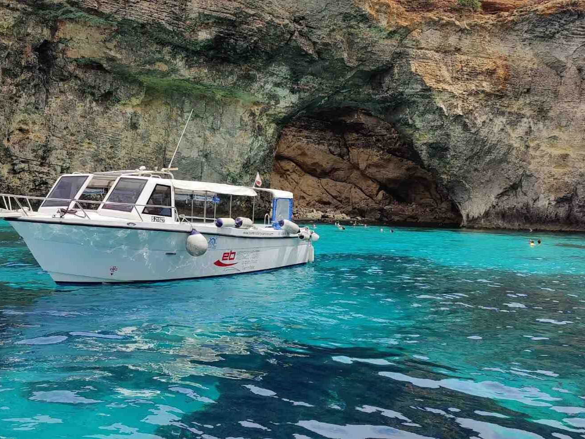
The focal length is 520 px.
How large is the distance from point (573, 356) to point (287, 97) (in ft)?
102

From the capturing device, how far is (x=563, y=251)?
22.8 meters

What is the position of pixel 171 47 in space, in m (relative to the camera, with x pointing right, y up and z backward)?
(-7.42, 10.53, -31.85)

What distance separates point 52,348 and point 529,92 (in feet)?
128

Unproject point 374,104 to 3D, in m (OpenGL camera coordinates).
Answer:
(6.13, 8.51, -38.22)

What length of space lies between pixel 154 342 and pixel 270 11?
1111 inches

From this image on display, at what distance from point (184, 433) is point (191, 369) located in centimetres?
165

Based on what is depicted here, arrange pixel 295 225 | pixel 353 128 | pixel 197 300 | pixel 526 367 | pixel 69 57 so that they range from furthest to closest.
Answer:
1. pixel 353 128
2. pixel 69 57
3. pixel 295 225
4. pixel 197 300
5. pixel 526 367

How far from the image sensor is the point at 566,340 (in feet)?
25.6

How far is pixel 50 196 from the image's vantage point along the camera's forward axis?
41.6 feet

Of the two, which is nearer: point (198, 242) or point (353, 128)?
point (198, 242)

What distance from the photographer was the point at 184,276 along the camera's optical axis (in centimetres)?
1247

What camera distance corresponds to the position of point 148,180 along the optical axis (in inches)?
487

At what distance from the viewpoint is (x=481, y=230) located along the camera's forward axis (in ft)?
122

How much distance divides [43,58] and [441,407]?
32777mm

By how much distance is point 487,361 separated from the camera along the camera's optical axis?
670cm

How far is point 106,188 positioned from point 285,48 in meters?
22.9

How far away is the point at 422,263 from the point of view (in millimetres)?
17886

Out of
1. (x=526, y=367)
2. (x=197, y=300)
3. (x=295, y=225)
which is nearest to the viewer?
(x=526, y=367)

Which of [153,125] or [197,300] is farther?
[153,125]

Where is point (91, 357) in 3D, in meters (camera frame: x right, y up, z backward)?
(-2.48, -1.70, -6.44)

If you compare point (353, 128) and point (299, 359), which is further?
point (353, 128)

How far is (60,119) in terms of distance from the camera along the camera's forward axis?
3194 cm
